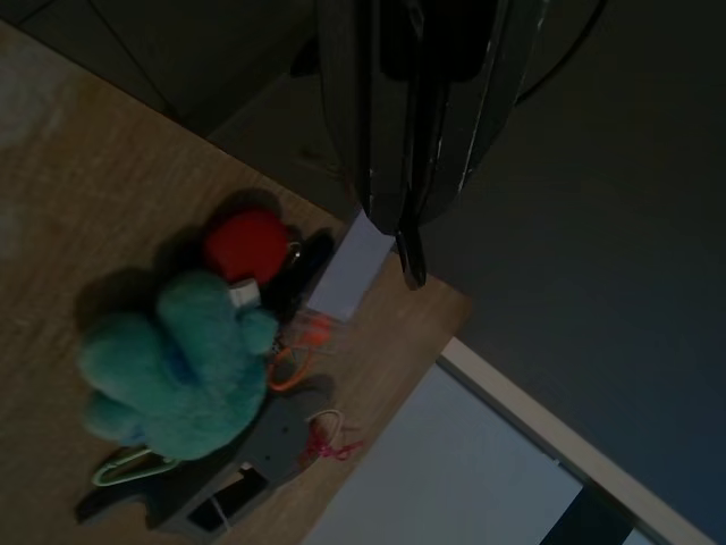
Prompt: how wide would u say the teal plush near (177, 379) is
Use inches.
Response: 3.3 inches

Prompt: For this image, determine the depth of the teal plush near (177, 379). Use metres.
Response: 0.177 metres

